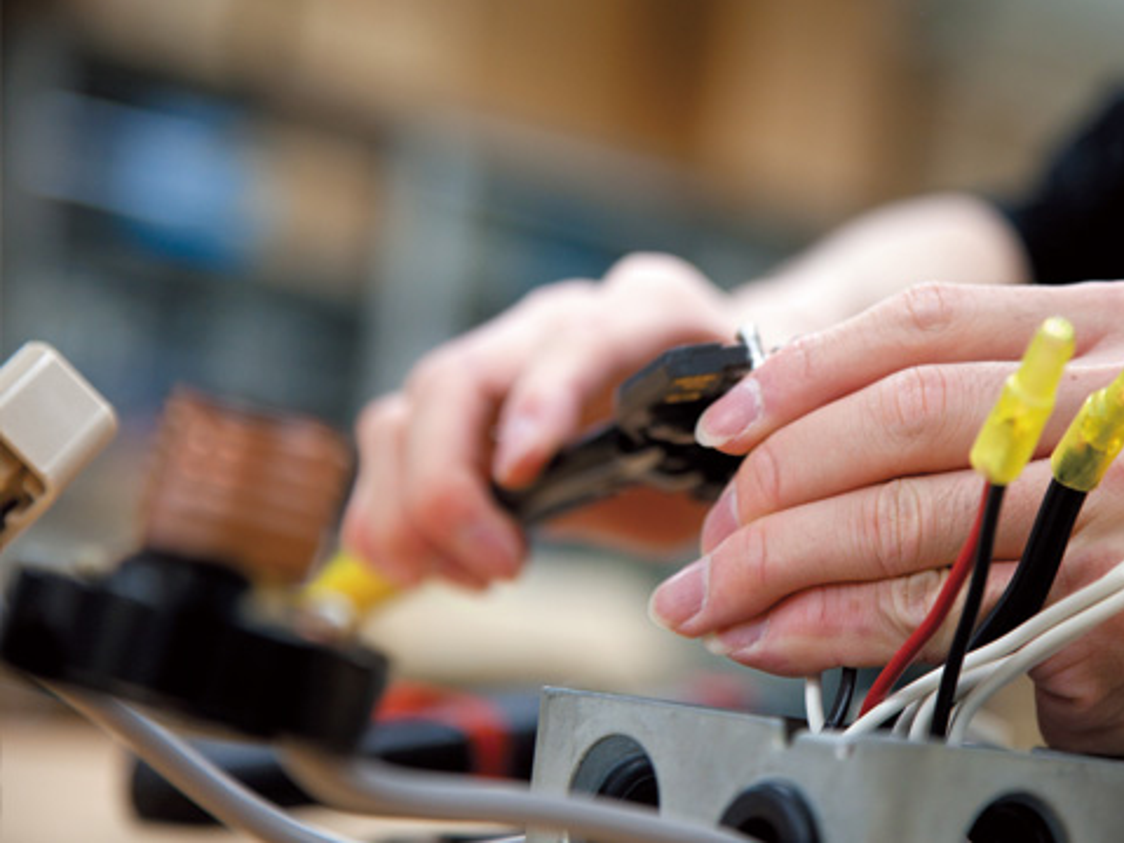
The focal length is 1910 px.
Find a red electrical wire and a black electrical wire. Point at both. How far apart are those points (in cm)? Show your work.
Red electrical wire: at (930, 618), depth ≈ 27.0 cm
Black electrical wire: at (967, 611), depth ≈ 25.8 cm
Offset in the image plane ≈ 0.4 cm
Depth offset = 27.0 − 25.8 = 1.2 cm
Distance = √(offset in the image plane² + depth offset²) = √(0.4² + 1.2²) = 1.3 cm
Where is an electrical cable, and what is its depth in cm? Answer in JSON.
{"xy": [1007, 642], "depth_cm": 27.1}
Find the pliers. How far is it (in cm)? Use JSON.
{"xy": [646, 435], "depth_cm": 35.1}
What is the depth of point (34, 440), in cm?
26.8
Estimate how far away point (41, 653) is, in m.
0.238
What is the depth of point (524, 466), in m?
0.441
